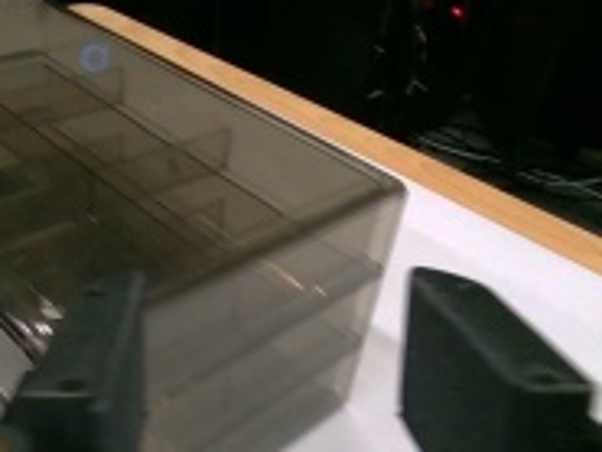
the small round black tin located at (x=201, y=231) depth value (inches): Not visible
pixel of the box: (x=17, y=164)
